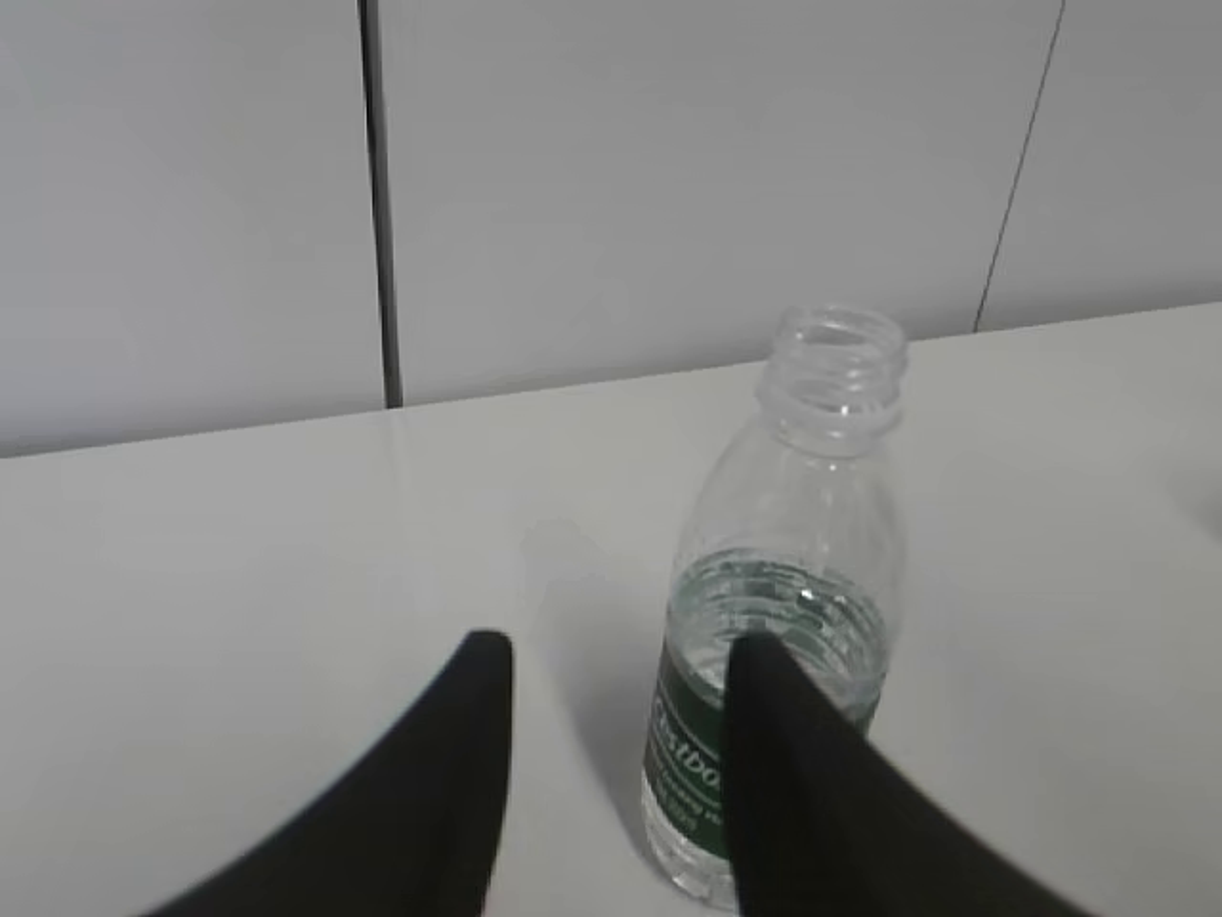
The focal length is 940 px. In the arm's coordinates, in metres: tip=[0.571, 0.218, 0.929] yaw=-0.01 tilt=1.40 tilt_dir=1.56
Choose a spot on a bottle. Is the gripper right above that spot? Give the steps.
Bottle: pixel (791, 574)
Going straight down, the gripper lands: below the picture
Gap right in the picture ≈ 0.042 m
Gap up in the picture ≈ 0.088 m
Picture right, in the arm's axes = (cos(yaw), sin(yaw)) = (cos(-0.01), sin(-0.01)) = (1.000, -0.010)
Picture up, in the arm's axes = (-sin(yaw), cos(yaw)) = (0.010, 1.000)
Move = gap right * picture right + gap up * picture up = 0.042 * (1.000, -0.010) + 0.088 * (0.010, 1.000) = (0.043, 0.088) m
Target = tip + move = (0.571, 0.218) + (0.043, 0.088) = (0.614, 0.306) m
Length of the move = sqrt(0.043^2 + 0.088^2) = 0.098 m
Lined up (within 0.02 m)? 0.098 >= 0.02, so no
